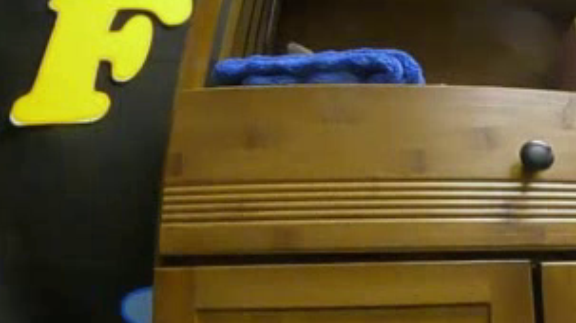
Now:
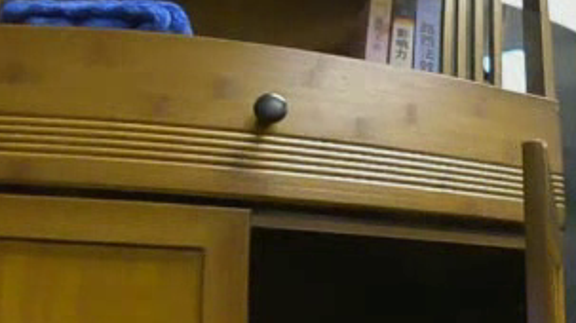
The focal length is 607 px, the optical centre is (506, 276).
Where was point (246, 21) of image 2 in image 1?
[447, 57]
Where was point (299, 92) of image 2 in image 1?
[556, 134]
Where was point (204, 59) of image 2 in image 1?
[449, 109]
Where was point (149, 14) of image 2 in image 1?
[378, 64]
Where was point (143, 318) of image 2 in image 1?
out of view
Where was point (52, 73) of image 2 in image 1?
[290, 135]
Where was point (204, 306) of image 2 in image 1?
out of view
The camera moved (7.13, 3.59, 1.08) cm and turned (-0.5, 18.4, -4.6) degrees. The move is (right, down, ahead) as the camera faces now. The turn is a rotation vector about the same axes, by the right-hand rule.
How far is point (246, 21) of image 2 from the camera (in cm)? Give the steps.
Match in image 1: (447, 57)
Lens distortion: too large to triangulate
Depth by eye: about 80.9 cm
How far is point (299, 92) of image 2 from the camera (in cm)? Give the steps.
Match in image 1: (556, 134)
Lens distortion: too large to triangulate
Depth by eye: about 47.9 cm
